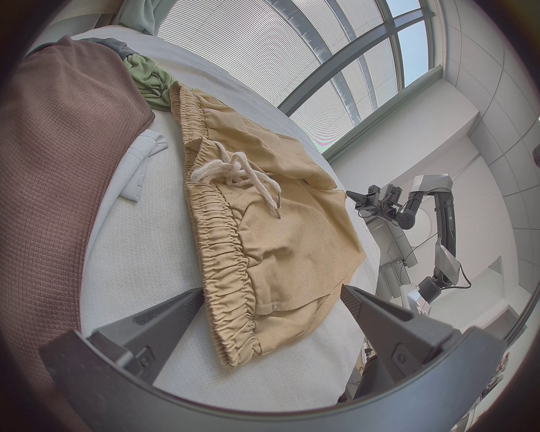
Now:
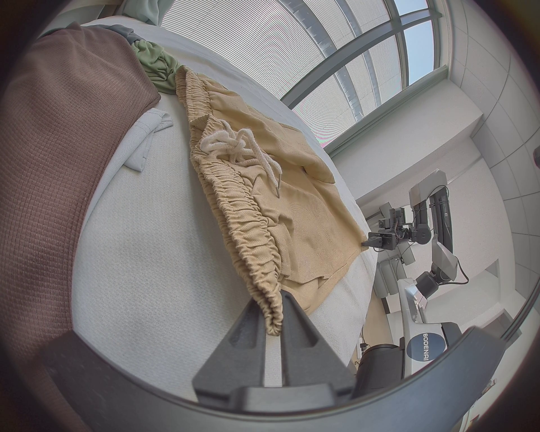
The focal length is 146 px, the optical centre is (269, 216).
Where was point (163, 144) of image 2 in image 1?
[158, 168]
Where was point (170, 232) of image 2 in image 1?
[170, 263]
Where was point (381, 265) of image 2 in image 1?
[384, 269]
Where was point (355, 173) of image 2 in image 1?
[354, 177]
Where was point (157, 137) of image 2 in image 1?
[152, 161]
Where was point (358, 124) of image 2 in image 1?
[356, 128]
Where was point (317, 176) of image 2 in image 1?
[318, 185]
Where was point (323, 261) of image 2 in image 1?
[323, 277]
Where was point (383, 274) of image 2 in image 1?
[386, 277]
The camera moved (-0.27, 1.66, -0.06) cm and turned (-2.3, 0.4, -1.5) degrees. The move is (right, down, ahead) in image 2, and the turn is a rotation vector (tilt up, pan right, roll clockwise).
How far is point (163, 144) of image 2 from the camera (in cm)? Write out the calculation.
In image 1: (158, 168)
Lens distortion: too large to triangulate
Estimated depth ~ 10.9 cm
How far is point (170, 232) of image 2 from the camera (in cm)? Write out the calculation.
In image 1: (170, 263)
Lens distortion: too large to triangulate
Estimated depth ~ 8.6 cm
